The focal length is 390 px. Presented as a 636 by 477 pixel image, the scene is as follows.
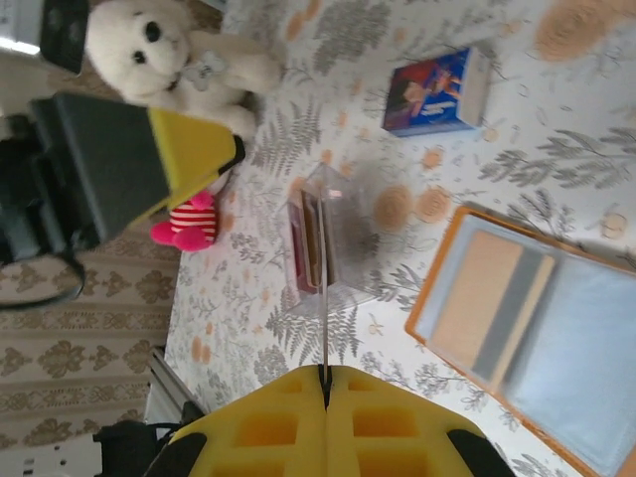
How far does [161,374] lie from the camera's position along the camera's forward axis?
0.722 meters

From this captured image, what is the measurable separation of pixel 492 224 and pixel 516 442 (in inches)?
5.28

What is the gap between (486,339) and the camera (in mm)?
243

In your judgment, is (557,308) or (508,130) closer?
(557,308)

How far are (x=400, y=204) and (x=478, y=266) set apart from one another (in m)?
0.094

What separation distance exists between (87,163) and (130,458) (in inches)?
16.69

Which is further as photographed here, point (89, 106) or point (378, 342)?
point (378, 342)

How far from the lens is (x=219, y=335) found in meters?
0.562

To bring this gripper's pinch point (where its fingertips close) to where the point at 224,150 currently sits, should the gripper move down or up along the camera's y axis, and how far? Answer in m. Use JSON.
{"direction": "up", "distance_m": 0.076}

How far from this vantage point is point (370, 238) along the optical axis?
1.149ft

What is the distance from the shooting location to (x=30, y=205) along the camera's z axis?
15.9 cm

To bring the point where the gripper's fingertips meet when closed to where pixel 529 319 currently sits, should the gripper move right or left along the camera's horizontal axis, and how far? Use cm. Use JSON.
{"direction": "right", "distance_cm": 12.1}

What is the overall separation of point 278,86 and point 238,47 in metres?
0.075

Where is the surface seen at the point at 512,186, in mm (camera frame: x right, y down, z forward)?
(126, -34, 254)

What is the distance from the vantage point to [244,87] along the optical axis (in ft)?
1.735

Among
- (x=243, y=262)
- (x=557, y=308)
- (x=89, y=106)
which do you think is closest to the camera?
(x=89, y=106)

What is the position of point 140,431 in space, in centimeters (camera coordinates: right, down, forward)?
(-22.2, 23.8, 47.2)

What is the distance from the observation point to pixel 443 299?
0.271 meters

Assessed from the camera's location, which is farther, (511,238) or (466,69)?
(466,69)

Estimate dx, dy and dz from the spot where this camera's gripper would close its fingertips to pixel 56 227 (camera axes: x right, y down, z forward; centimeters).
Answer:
(-11.1, -4.0, 6.6)

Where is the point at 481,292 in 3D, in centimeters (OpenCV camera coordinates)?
(10.4, 3.5, 25.0)

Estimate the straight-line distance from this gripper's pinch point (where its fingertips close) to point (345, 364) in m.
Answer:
0.272

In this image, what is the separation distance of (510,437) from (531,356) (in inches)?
2.17

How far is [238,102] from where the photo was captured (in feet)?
1.869

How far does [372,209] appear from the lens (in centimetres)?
35.3

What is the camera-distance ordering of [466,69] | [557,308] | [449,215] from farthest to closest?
[449,215] → [466,69] → [557,308]

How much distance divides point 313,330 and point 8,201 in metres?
0.289
